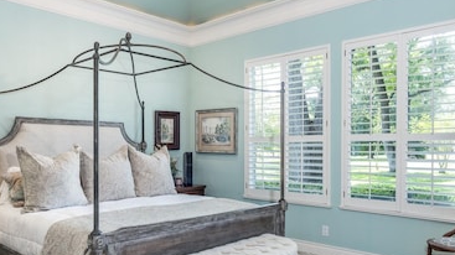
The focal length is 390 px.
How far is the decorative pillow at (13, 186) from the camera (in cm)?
377.1
